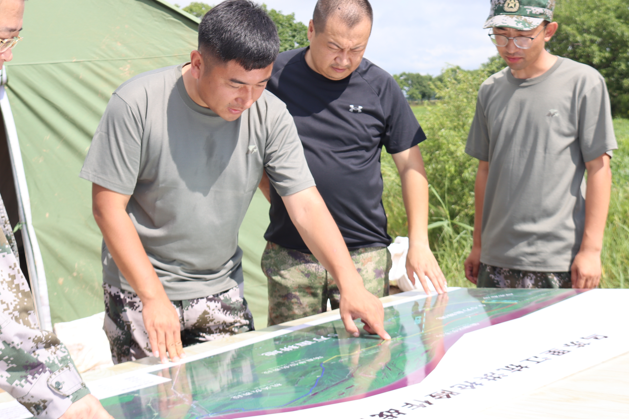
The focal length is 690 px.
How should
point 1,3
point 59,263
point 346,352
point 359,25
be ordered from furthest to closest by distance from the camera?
point 59,263 > point 359,25 > point 346,352 > point 1,3

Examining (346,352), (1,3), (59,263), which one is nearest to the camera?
(1,3)

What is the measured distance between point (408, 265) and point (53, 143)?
2.44 m

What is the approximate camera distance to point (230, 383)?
1.50 metres

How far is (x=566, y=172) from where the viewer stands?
2447 millimetres

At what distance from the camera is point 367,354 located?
168cm

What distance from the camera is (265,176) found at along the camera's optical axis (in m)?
2.45

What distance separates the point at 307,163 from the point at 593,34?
28425 millimetres

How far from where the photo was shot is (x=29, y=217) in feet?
12.1

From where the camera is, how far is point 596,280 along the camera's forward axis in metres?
2.42

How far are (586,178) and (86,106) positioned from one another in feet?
9.01

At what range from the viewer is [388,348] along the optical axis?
1.73 meters

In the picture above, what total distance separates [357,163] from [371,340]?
0.81 metres

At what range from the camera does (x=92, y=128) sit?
13.2 ft

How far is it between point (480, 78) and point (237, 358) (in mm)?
4570

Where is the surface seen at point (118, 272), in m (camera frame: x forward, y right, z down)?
(1.94, -0.55, 0.18)

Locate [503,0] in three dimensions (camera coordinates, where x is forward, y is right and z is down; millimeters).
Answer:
(2522, 677, -750)

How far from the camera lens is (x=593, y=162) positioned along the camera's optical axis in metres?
2.41

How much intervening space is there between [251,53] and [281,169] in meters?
0.38

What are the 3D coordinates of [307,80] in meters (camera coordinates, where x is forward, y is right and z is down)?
(2.45, -0.03, -0.45)

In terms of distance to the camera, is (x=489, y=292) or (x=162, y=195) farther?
(x=489, y=292)

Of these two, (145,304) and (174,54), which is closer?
(145,304)

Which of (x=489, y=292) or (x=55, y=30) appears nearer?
(x=489, y=292)
